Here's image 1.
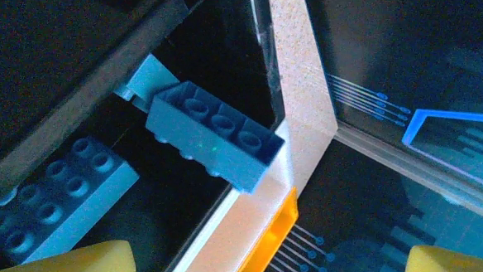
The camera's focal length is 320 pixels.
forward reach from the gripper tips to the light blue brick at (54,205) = 5.1 cm
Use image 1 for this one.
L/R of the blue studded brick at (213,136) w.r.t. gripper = left
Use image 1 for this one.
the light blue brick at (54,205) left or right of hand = left
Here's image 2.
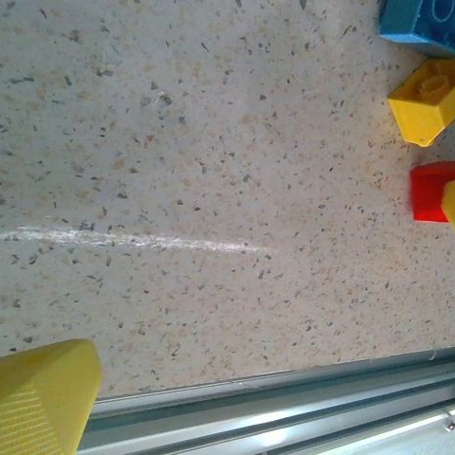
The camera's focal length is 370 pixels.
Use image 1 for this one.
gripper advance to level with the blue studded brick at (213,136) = 6.9 cm
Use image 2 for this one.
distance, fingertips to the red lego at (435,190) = 15.5 cm
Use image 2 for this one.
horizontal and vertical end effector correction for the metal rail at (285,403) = right: 0.4 cm / down: 15.0 cm
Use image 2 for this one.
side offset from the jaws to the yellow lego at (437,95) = right: 7.1 cm
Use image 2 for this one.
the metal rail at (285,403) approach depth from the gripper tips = 10.3 cm
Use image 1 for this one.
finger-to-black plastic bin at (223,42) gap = 10.1 cm
